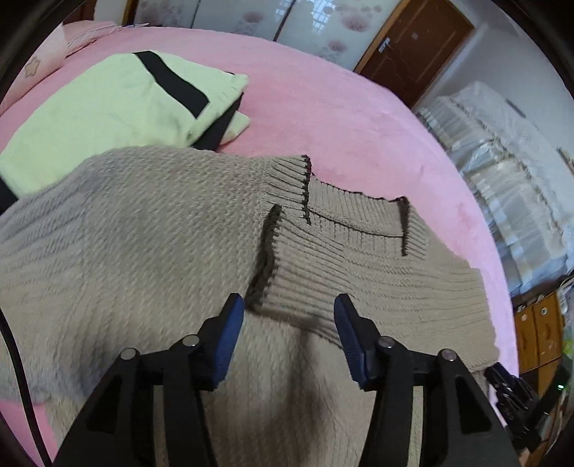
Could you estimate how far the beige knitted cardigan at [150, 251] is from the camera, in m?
0.123 m
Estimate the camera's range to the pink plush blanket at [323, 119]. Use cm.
36.8 cm
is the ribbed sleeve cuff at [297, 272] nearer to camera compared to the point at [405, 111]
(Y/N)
Y
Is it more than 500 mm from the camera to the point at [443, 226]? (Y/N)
N
